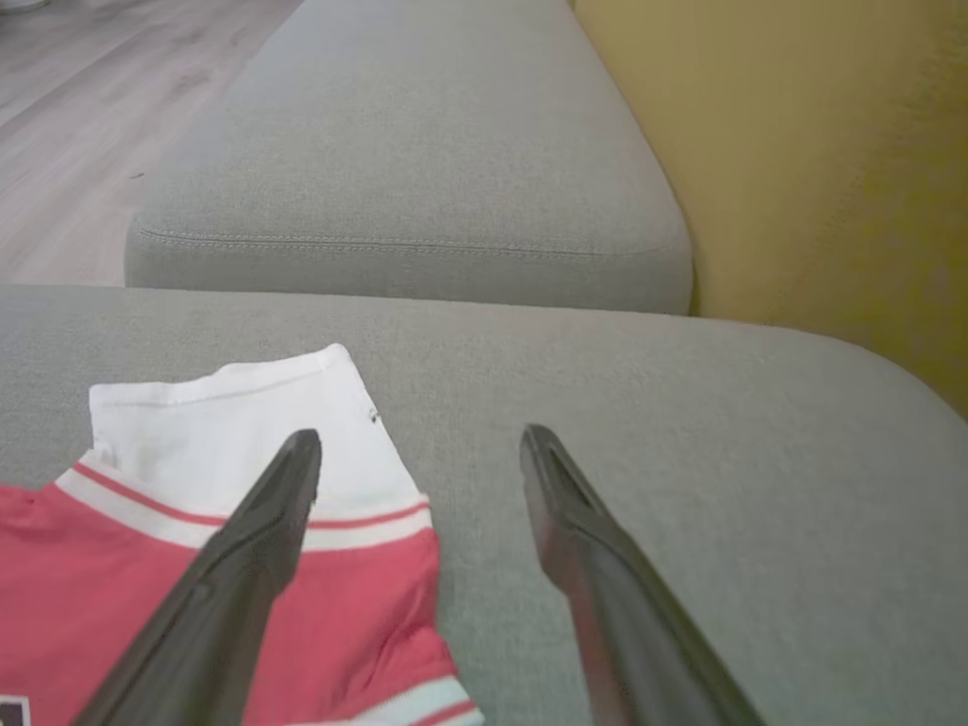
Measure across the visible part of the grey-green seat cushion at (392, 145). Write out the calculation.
True size ≈ 49.1 cm
Edge pixels: (190, 135), (655, 158)
Apparent size = √((655 − 190)² + (158 − 135)²) = 466 px
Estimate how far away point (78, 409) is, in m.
0.249
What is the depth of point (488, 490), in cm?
22.2
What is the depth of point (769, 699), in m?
0.170
